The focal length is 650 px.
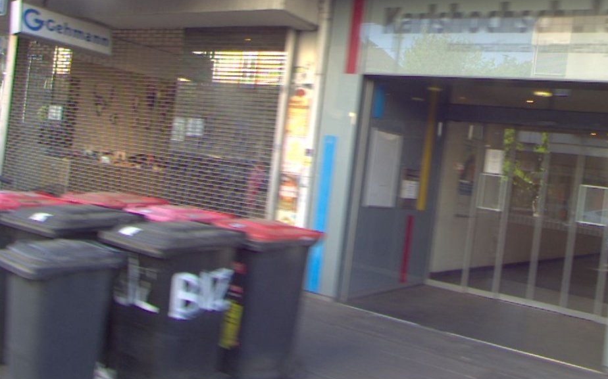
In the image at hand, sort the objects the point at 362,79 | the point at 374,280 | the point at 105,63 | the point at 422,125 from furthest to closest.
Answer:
the point at 105,63, the point at 422,125, the point at 374,280, the point at 362,79

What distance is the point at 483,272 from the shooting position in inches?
424

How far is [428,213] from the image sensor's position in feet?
28.3

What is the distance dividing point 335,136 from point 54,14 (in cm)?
414

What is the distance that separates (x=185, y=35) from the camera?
8824 millimetres

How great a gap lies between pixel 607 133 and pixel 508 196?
1.41 m

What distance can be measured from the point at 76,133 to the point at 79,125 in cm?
233

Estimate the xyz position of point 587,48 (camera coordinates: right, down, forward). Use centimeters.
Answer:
(251, -121, 549)

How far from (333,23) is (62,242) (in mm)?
4509

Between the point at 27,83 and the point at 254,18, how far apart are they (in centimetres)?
539

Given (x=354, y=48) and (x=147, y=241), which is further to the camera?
(x=354, y=48)

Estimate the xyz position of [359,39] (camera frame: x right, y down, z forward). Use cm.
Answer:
(62, -158, 703)

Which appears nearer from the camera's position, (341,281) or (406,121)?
(341,281)

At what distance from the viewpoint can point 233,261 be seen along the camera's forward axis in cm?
404

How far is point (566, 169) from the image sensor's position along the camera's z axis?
14.1 metres

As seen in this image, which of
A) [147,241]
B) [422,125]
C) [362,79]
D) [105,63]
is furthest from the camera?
[105,63]

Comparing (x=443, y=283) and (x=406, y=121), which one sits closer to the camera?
(x=406, y=121)

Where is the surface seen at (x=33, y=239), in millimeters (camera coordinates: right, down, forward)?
(-1554, 280, 4009)

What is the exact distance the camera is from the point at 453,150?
30.8 ft

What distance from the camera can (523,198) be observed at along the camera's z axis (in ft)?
39.4

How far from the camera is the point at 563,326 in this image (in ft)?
22.7

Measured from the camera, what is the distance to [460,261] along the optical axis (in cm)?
1004

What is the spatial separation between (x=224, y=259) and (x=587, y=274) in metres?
10.4
